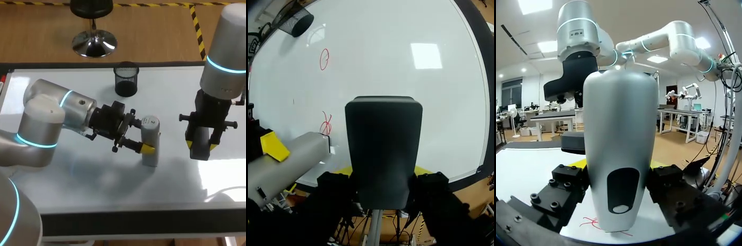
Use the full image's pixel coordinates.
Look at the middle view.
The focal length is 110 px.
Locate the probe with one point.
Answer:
(282, 168)

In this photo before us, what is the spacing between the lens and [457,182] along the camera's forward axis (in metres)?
0.191

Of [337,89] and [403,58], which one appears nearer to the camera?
[403,58]

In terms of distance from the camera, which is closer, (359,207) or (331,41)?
(331,41)

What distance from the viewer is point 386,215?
1215 mm

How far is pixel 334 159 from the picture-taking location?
22.7 cm

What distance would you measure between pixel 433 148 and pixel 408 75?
14.1 cm

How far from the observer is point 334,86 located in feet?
0.643

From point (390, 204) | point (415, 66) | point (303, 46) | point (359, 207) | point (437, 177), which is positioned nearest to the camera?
point (437, 177)

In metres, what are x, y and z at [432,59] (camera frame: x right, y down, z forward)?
(0.107, -0.114, 0.155)

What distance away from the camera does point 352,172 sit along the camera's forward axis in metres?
0.091

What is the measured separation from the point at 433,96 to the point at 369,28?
0.588 ft

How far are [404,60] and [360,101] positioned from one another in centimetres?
14.7

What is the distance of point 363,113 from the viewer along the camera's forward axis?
0.070m

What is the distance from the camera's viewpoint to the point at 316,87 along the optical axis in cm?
20.3

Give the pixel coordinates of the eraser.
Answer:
(384, 147)

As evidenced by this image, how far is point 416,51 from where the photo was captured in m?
0.158

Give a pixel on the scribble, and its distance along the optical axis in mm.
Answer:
(326, 125), 214 mm

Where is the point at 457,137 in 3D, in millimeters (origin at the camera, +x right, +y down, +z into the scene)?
(171, 30, 172)
